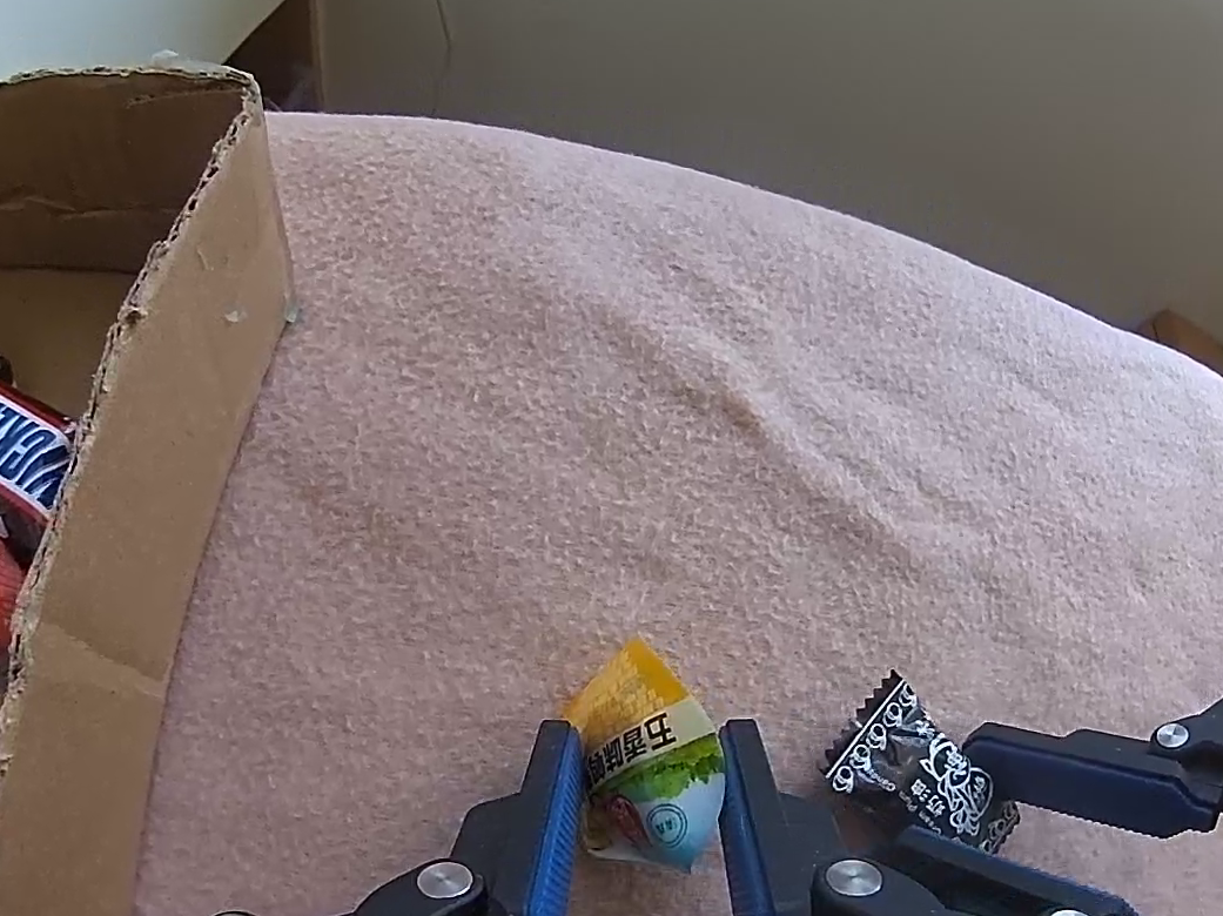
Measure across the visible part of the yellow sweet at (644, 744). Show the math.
Real size ~ 3.9 cm
Endpoints: (632, 640), (660, 867)
Size in pixels = sqrt((660 - 632)**2 + (867 - 640)**2) = 229 px
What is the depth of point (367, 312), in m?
0.154
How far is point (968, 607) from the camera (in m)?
0.165
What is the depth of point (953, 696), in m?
0.155
